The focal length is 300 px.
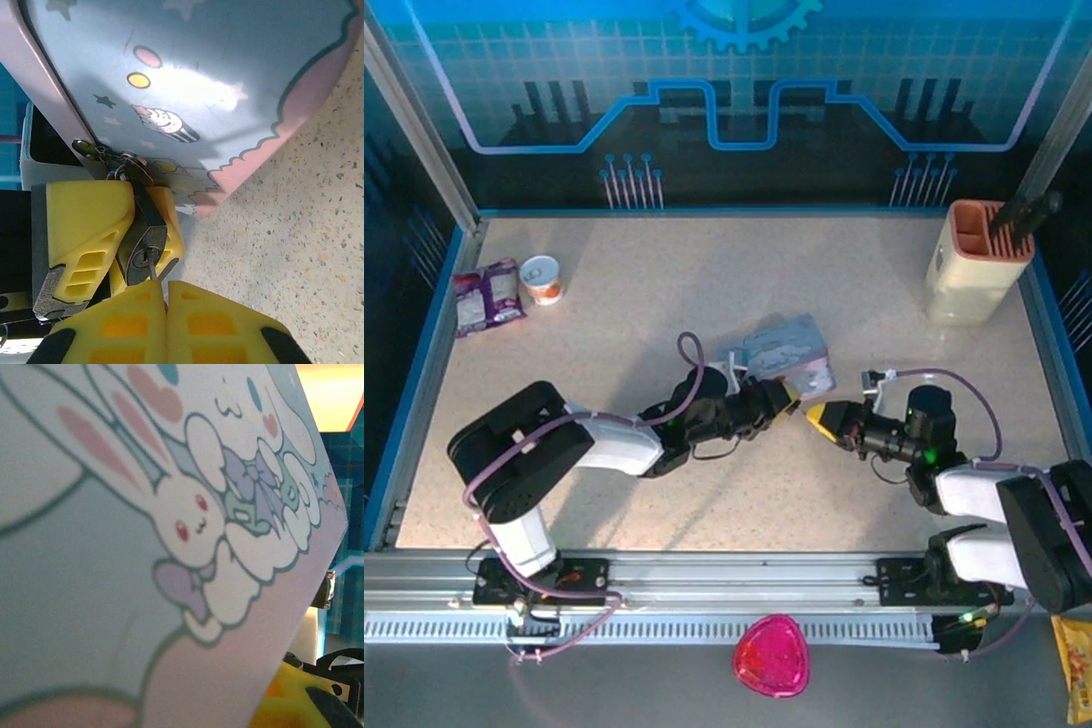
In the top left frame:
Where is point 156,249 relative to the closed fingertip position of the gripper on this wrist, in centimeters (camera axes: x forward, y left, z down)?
(2.5, 0.5, -0.9)

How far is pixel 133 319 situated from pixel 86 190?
5.6cm

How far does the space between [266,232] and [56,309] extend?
0.146m

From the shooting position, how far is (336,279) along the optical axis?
0.511 ft

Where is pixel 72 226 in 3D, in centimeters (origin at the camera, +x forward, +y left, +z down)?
(10.5, 4.0, 1.6)

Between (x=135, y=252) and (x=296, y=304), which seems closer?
(x=135, y=252)

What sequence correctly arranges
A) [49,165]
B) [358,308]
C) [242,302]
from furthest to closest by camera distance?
1. [242,302]
2. [49,165]
3. [358,308]

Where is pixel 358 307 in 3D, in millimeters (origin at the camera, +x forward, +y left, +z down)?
(143, -83, 59)

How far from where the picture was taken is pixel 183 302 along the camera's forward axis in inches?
2.92

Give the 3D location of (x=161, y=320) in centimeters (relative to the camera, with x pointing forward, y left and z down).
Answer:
(6.6, 0.5, 3.1)

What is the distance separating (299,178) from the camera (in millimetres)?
184

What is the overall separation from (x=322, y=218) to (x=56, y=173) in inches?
5.98

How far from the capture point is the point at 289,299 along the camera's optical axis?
0.188 meters

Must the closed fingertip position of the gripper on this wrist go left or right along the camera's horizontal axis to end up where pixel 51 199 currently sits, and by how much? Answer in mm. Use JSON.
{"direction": "left", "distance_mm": 44}

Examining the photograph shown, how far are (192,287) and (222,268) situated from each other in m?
0.205

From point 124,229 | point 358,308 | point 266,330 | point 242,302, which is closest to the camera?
point 266,330

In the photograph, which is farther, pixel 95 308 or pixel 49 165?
pixel 49 165

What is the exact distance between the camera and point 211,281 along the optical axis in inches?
11.88

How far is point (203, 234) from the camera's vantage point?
1.067 feet

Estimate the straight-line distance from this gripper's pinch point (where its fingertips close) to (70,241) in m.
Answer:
0.039

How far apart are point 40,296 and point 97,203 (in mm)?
46

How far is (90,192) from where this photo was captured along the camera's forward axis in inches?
4.32

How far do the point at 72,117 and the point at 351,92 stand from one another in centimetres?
13.1

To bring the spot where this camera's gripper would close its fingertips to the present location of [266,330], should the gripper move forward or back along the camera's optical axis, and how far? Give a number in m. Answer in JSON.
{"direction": "back", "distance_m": 0.030}

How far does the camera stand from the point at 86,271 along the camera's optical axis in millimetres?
116

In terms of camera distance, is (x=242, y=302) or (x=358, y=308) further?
(x=242, y=302)

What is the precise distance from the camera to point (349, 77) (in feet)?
0.494
